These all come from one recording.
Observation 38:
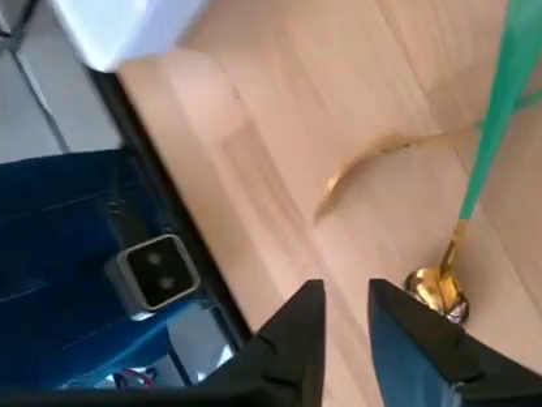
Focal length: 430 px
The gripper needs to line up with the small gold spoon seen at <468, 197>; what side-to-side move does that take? 0.057 m to the right
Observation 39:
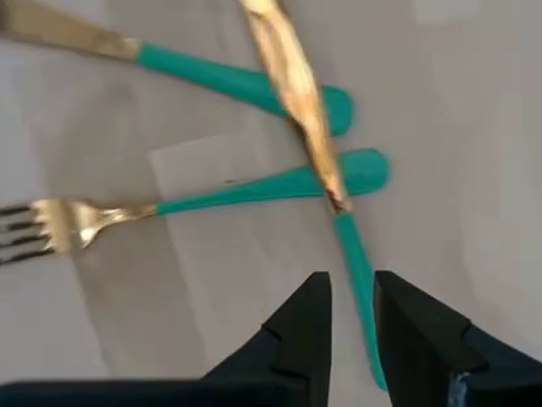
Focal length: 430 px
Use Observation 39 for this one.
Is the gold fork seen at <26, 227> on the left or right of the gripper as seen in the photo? left
